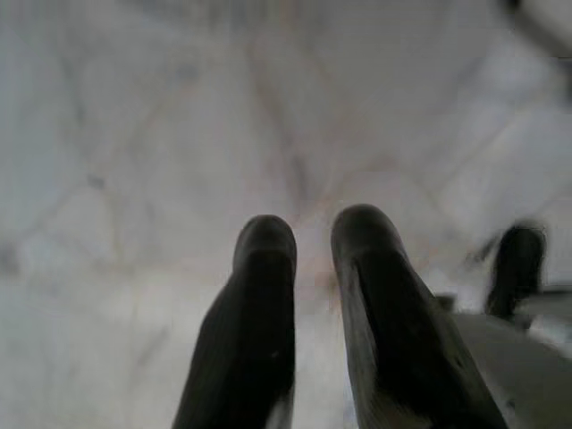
### How far does the spot at (402, 265) lie from the point of view of this shot (mm)? No need to be exact.
73 millimeters.

### If you measured straight from the spot at (402, 265) to the spot at (175, 316) with a ruler, what would you get (mm)? No need to be exact.
637 millimeters.

### From the viewpoint of this shot, is the spot at (175, 316) under 300 millimeters away? (yes/no)
No.

### What's the depth to the spot at (148, 242) (mm)? No need to be exact.
639 millimeters.

